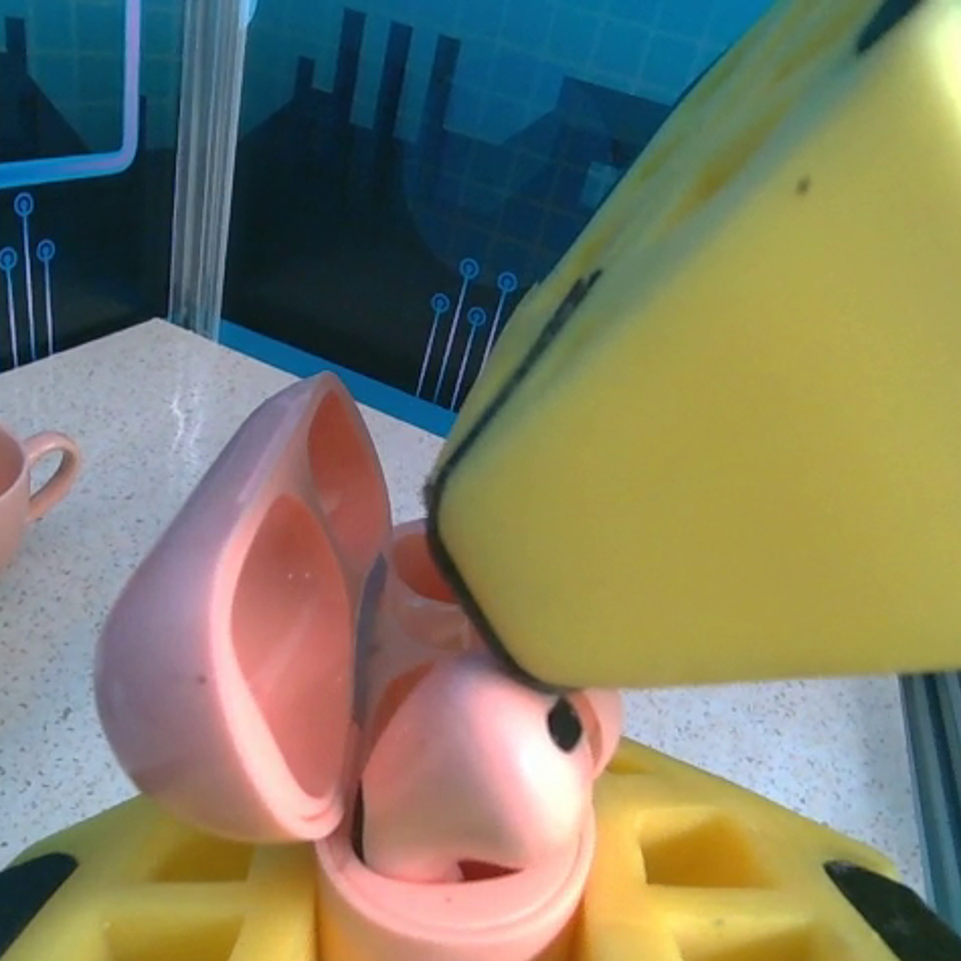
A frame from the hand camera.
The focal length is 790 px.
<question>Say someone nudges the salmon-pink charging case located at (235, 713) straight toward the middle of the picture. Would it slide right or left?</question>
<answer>right</answer>
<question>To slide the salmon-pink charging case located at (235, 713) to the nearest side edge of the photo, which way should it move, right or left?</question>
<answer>left</answer>
